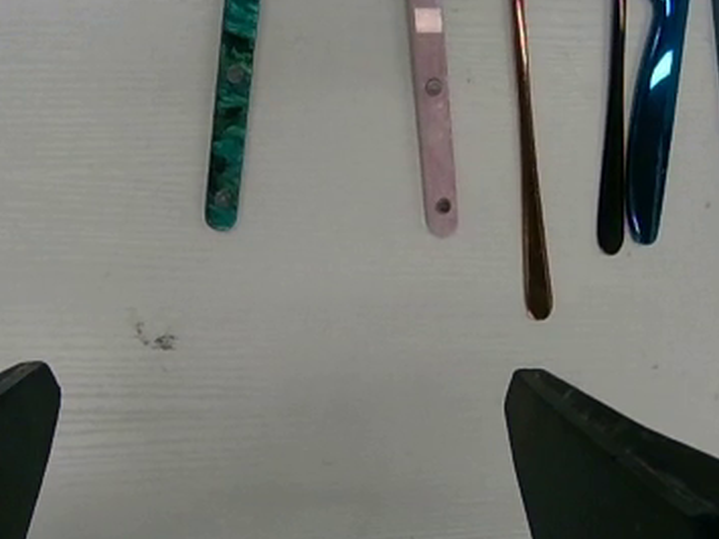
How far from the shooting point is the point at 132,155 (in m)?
0.291

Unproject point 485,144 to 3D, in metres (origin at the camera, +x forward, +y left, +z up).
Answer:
(0.317, -0.049, 0.049)

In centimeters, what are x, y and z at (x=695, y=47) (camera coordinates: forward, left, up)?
(32.6, -13.4, 8.8)

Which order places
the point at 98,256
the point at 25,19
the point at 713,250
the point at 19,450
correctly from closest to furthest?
the point at 19,450
the point at 25,19
the point at 98,256
the point at 713,250

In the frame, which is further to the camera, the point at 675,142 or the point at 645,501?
the point at 675,142

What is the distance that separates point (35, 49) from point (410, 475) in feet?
0.743

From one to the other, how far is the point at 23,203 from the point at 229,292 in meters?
0.084

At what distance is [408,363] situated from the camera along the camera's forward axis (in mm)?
331

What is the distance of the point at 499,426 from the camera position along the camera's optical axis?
0.346m

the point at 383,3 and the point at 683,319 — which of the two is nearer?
the point at 383,3

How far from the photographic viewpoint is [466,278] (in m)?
0.328

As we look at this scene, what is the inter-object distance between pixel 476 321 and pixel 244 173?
0.114m

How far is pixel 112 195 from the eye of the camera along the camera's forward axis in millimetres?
293

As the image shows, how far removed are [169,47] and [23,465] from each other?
7.66 inches

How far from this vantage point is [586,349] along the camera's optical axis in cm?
34.6

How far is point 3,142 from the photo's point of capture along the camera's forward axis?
0.281m

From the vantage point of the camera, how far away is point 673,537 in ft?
0.278

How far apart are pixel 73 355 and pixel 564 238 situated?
0.668 feet

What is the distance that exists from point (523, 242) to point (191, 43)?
6.00 inches

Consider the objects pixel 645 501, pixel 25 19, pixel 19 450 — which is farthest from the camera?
pixel 25 19

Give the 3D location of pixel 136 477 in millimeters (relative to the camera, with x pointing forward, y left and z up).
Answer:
(319, 92, -86)

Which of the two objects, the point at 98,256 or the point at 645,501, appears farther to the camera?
the point at 98,256

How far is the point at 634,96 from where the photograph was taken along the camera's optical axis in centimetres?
32.4
